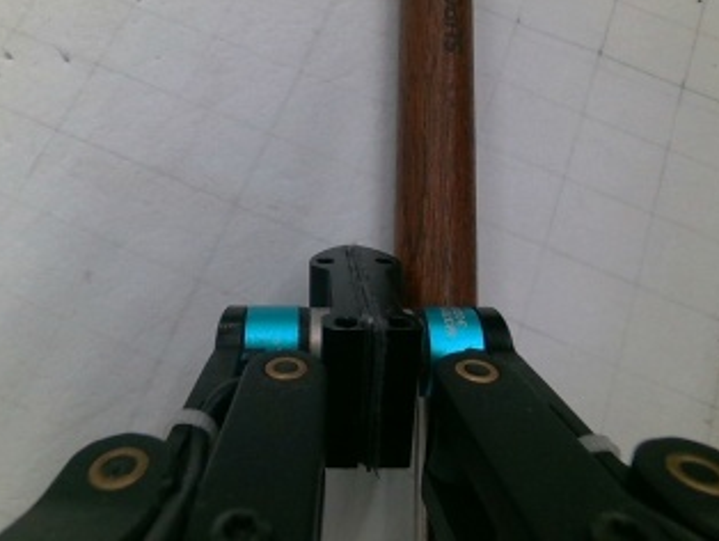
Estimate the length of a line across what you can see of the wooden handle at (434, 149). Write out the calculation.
Actual size ≈ 1.4 cm
Opposite edges: (399, 149), (472, 149)
Size in pixels = 472 - 399 = 73 px
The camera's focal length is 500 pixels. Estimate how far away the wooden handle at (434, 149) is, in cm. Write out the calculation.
Depth = focal length × actual size / size in pixels = 500 × 1.4 / 73 = 9.6 cm
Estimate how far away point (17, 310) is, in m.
0.108
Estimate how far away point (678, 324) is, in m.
0.115
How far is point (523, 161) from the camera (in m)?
0.123
